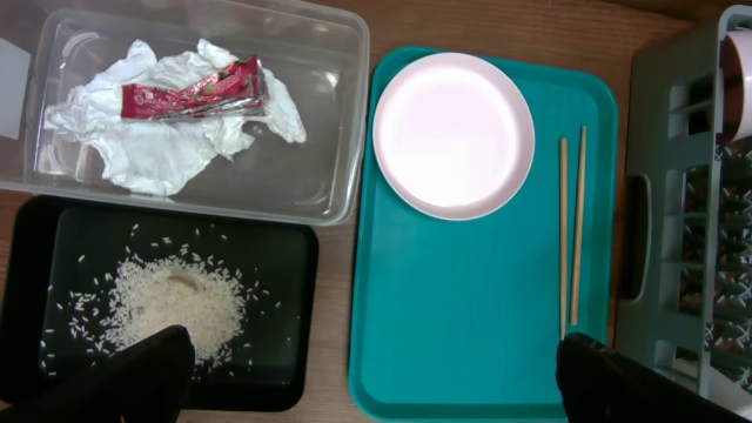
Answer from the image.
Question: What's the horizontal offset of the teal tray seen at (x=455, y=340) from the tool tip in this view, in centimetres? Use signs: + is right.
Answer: 8.8

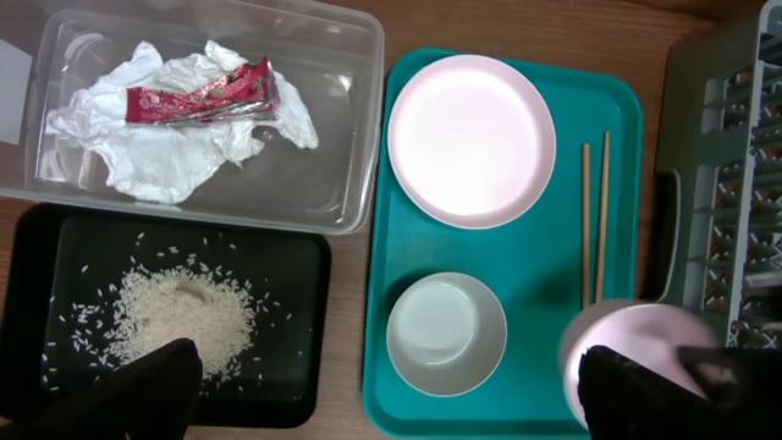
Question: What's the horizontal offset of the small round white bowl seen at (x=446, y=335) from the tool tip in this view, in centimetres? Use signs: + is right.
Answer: 5.8

